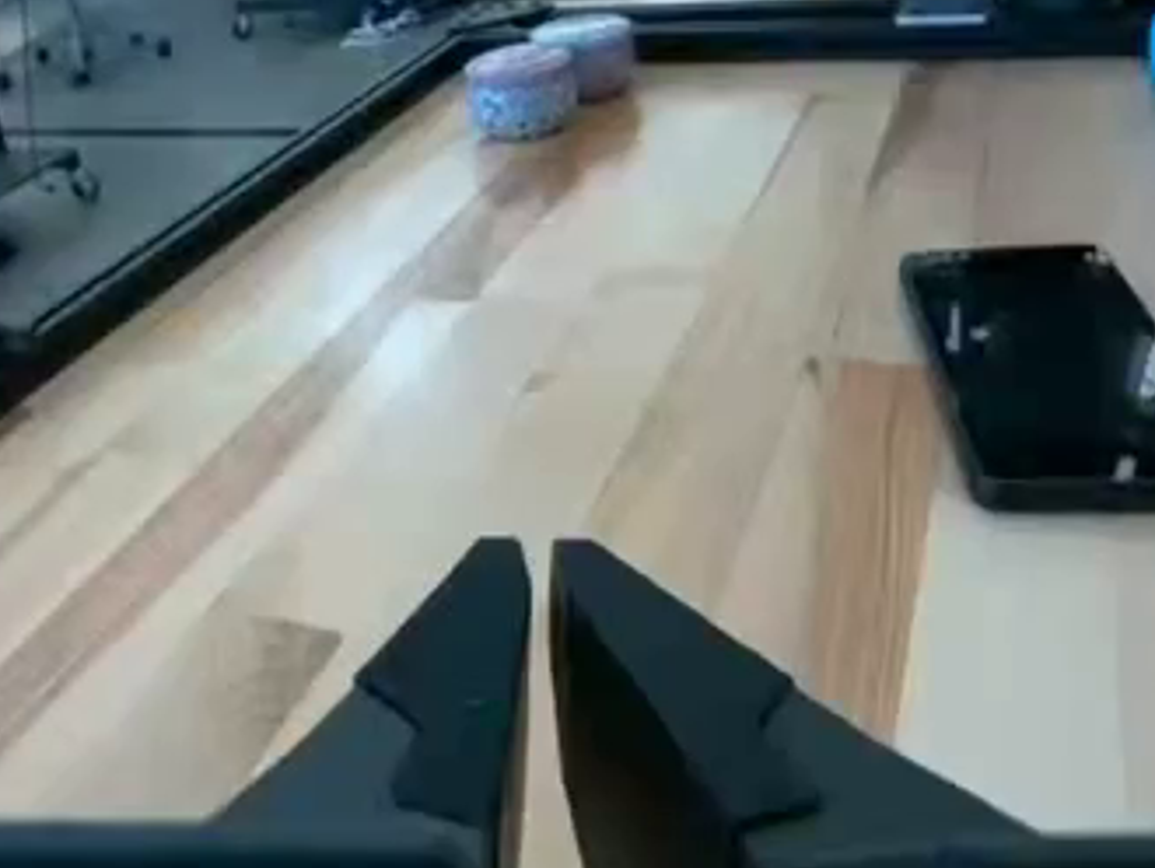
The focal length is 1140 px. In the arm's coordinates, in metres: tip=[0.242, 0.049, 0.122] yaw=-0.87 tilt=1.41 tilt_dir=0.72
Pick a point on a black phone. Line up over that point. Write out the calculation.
Black phone: pixel (1090, 425)
Going straight down, the gripper lands: below the image
Gap right in the image ≈ 0.169 m
Gap up in the image ≈ 0.202 m
Image right, in the arm's axes = (cos(yaw), sin(yaw)) = (cos(-0.87), sin(-0.87)) = (0.645, -0.764)
Image up, in the arm's axes = (-sin(yaw), cos(yaw)) = (0.764, 0.645)
Move = gap right × image right + gap up × image up = 0.169 × (0.645, -0.764) + 0.202 × (0.764, 0.645) = (0.263, 0.001) m
New position = tip + move = (0.242, 0.049) + (0.263, 0.001) = (0.505, 0.050) m
Distance to move = √(0.263² + 0.001²) = 0.263 m
Lined up to begin with (within 0.02 m)? 0.263 ≥ 0.02, so no
